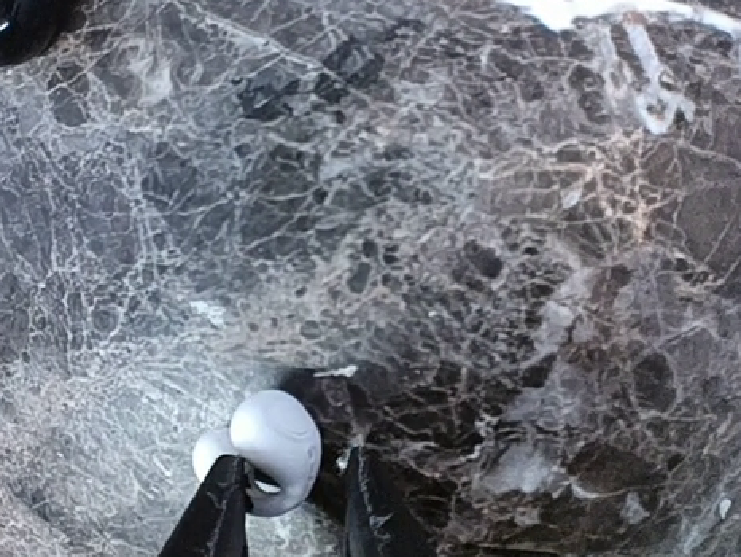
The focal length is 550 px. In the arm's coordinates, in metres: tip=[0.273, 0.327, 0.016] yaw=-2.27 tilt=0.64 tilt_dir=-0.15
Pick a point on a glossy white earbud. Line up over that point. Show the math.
Glossy white earbud: at (271, 433)
Going straight down, the gripper lands at: (295, 477)
Offset right in the picture: about -0.003 m
Offset up in the picture: about 0.009 m
Picture right, in the arm's axes = (cos(yaw), sin(yaw)) = (cos(-2.27), sin(-2.27)) = (-0.644, -0.765)
Picture up, in the arm's axes = (-sin(yaw), cos(yaw)) = (0.765, -0.644)
Move = offset right * picture right + offset up * picture up = -0.003 * (-0.644, -0.765) + 0.009 * (0.765, -0.644) = (0.009, -0.004) m
Goal = tip + move = (0.273, 0.327) + (0.009, -0.004) = (0.282, 0.323) m
Length of the move = sqrt(0.009^2 + (-0.004)^2) = 0.010 m
Lined up before moving (within 0.02 m)? 0.010 < 0.02, so yes
